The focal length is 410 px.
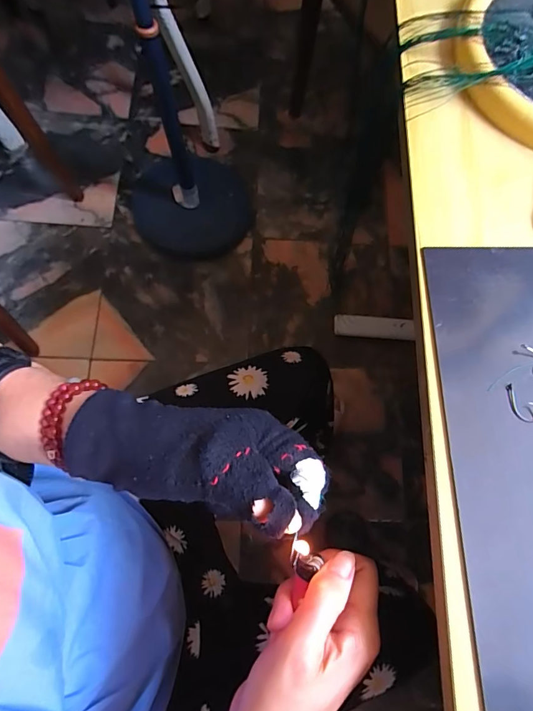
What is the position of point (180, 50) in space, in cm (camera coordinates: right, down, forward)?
(-18.2, -68.8, 109.6)

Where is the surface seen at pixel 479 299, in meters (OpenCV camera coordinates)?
(0.134, -0.032, 0.245)

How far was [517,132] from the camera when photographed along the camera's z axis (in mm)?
287

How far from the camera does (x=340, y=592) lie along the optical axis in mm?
206

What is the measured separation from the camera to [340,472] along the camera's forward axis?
3.366 ft

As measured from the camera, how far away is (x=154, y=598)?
1.145 feet

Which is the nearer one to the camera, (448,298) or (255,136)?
(448,298)

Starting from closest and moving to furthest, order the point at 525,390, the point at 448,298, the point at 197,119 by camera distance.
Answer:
the point at 525,390 → the point at 448,298 → the point at 197,119

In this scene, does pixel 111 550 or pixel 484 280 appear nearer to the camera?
pixel 484 280

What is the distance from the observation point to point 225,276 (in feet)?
4.064

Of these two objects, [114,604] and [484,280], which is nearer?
[484,280]

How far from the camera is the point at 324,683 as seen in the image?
0.187 m

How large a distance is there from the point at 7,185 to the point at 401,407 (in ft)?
4.251

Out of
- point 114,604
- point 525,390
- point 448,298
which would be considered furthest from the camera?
point 114,604

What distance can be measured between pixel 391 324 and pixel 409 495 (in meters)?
0.457

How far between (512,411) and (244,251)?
1086 millimetres

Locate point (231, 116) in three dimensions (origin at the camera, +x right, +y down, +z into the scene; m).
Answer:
(-0.089, -0.733, 1.449)

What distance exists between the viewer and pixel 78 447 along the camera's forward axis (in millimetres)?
247

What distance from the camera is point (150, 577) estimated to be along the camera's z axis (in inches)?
14.22

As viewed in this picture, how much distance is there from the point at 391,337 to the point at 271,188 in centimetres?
60.4

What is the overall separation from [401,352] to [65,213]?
3.375 ft

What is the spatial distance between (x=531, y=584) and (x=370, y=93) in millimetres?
1454

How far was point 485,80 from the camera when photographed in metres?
0.291
